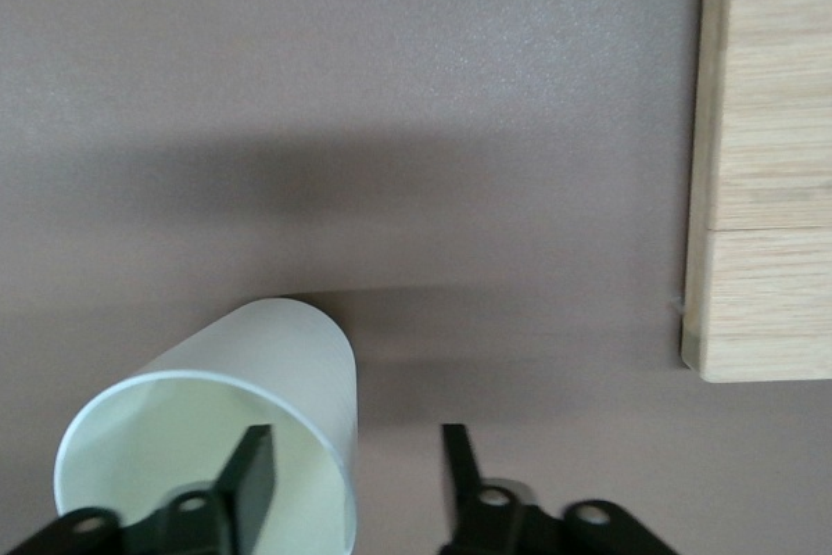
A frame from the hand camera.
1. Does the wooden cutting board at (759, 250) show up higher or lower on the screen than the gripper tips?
higher
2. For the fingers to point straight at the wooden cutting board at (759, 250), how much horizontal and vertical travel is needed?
right: 13 centimetres, up: 6 centimetres
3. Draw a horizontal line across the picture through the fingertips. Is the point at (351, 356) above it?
yes
